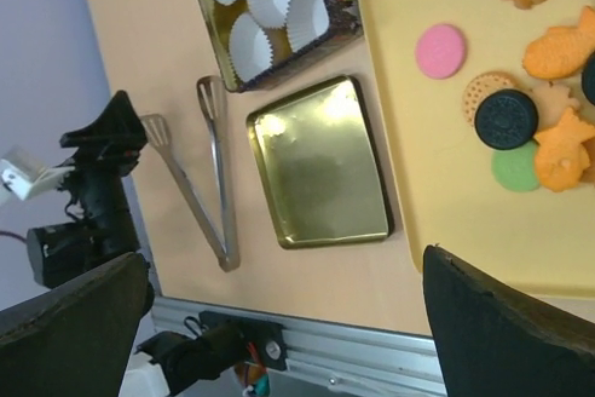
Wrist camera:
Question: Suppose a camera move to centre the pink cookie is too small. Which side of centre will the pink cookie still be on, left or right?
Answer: Right.

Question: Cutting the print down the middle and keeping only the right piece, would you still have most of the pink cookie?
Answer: Yes.

